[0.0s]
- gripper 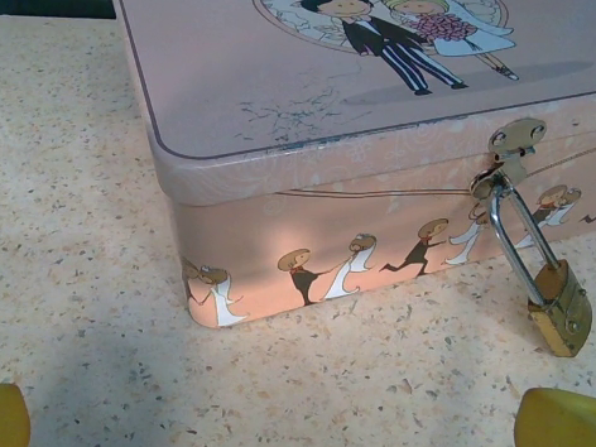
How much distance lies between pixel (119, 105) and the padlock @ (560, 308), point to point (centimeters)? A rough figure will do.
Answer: 28 cm
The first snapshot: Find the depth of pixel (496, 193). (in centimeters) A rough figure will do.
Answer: 19 cm
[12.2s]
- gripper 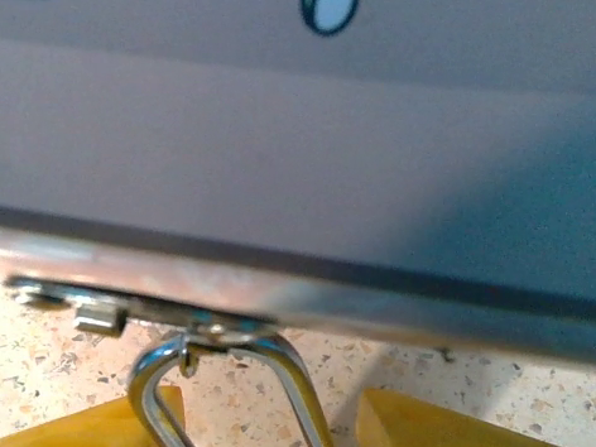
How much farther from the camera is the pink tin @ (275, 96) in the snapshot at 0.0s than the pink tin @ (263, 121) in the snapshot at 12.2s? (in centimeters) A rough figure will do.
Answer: 14 cm
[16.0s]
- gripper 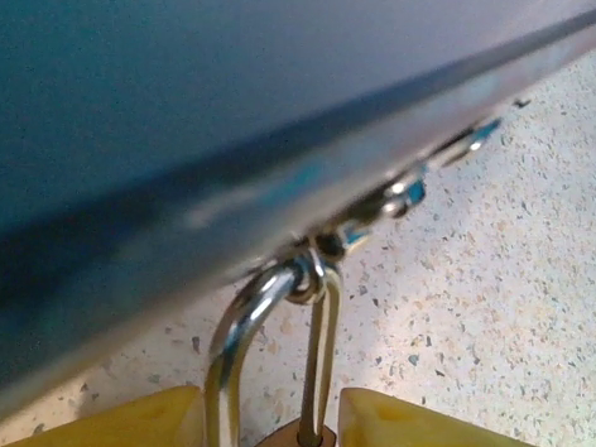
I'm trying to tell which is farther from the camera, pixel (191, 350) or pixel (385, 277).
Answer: pixel (385, 277)
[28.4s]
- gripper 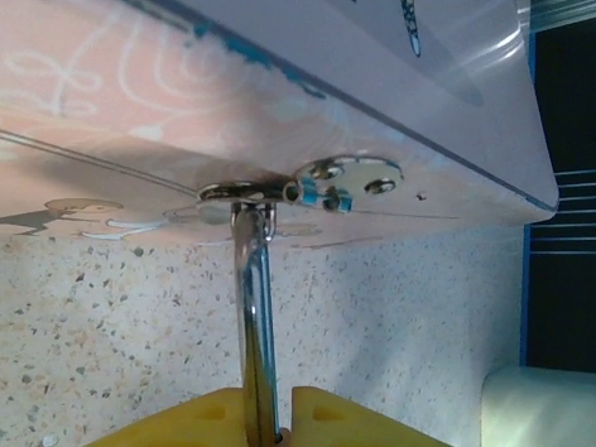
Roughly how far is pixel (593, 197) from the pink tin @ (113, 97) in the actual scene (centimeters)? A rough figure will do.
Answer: 74 cm
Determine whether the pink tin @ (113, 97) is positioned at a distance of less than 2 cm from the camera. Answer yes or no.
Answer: no
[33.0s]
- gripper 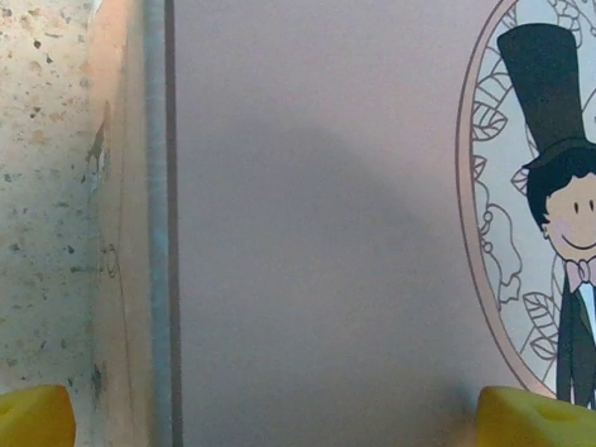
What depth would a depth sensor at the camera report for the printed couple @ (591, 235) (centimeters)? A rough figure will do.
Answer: 13 cm
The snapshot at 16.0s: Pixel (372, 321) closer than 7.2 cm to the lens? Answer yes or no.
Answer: no
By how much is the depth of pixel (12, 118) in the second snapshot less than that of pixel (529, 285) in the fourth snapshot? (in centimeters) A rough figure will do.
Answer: 64 cm
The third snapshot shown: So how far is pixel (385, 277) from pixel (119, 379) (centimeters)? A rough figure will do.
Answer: 9 cm
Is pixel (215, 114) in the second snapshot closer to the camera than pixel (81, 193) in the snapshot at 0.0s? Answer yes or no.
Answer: yes
